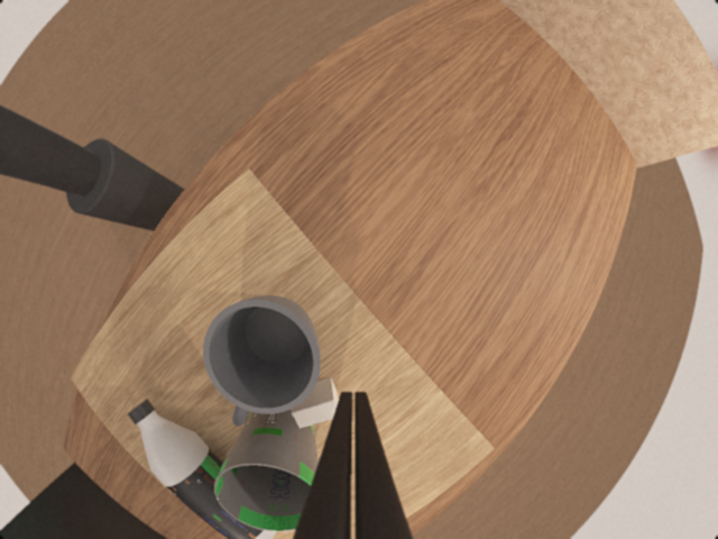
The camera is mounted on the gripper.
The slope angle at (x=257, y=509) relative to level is 88°.
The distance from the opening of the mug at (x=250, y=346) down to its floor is 0.08 m.
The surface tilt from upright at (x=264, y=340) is 90°.
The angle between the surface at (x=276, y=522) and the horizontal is 89°.
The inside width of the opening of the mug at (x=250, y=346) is 0.07 m.
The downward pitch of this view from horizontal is 82°.
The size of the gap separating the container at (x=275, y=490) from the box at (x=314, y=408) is 0.01 m.
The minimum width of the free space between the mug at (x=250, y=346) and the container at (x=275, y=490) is 0.01 m.
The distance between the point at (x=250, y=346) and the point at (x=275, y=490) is 0.15 m.
